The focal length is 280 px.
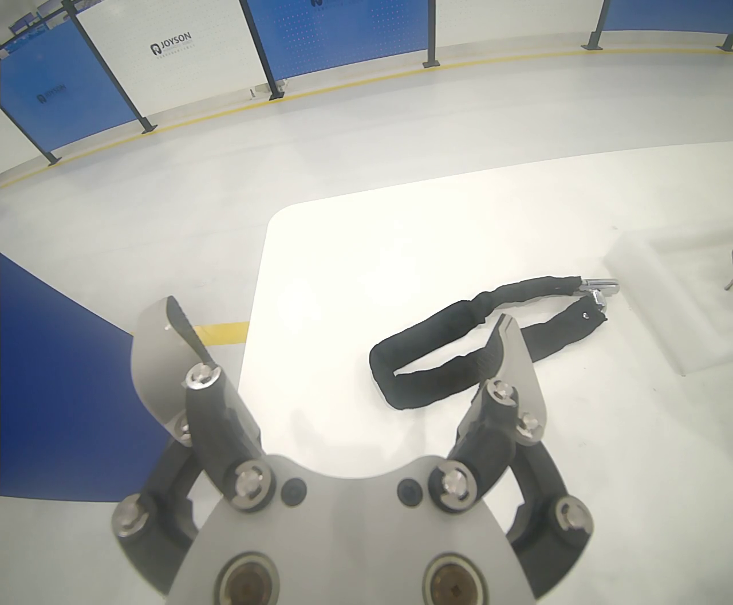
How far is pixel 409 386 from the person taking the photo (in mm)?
274

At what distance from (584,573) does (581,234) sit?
0.380 meters

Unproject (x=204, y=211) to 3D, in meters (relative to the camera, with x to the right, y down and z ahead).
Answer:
(-0.950, -0.572, 1.690)

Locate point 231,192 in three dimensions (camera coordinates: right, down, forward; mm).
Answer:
(-806, -714, 1750)

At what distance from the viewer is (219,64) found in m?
2.305

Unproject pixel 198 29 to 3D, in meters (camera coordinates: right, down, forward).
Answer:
(-1.296, -2.260, 2.067)

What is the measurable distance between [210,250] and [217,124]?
1724 millimetres

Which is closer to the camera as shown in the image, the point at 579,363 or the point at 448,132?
the point at 579,363

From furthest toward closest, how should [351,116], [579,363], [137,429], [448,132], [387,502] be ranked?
[351,116] → [448,132] → [137,429] → [579,363] → [387,502]

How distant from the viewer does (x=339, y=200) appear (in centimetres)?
48.8

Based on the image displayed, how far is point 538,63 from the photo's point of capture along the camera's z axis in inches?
81.94

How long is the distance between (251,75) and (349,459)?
324.4 cm

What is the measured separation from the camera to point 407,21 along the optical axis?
2093 mm

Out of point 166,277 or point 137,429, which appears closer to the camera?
point 137,429

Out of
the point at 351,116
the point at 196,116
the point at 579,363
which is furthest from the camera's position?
the point at 196,116

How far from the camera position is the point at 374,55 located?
2314 mm

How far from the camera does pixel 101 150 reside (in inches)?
105.31

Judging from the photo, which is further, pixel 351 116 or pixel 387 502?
pixel 351 116

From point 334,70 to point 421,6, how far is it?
2.870 ft

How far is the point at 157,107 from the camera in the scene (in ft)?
8.343

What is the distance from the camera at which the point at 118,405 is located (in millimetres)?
647

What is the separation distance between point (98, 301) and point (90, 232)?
770 mm

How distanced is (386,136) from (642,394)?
198.1cm
